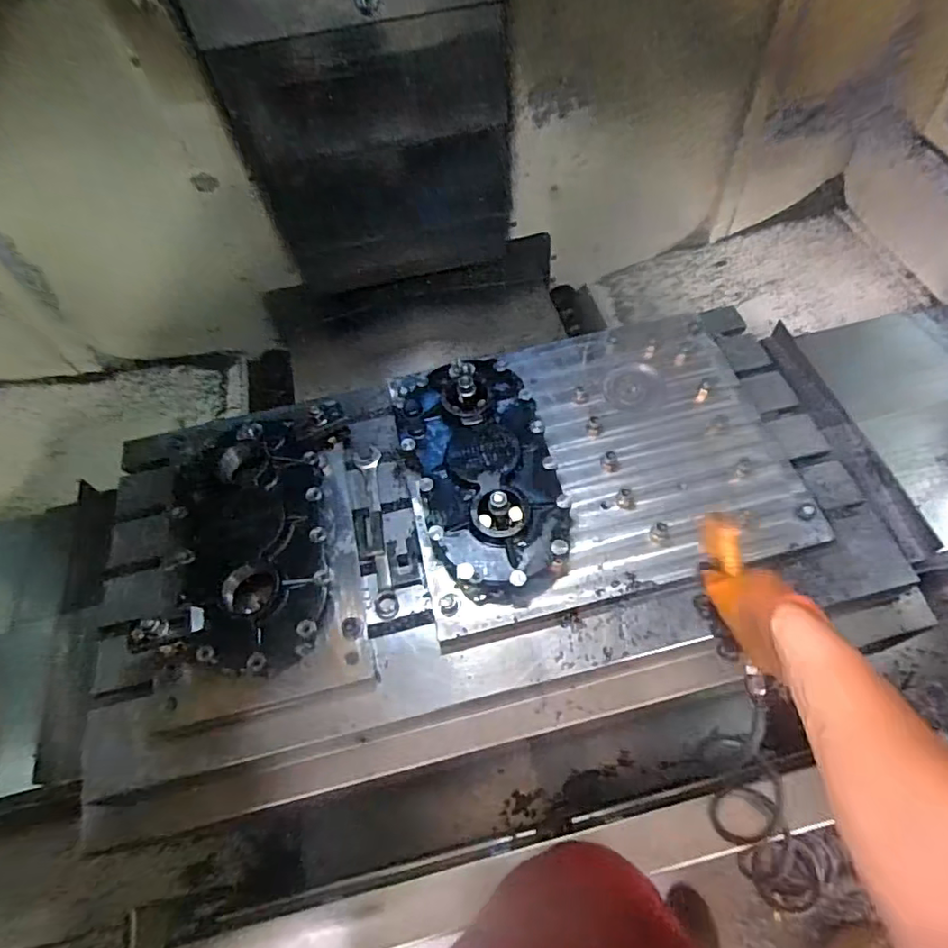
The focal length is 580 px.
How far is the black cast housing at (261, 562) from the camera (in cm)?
88.0
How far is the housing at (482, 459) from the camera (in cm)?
90.4
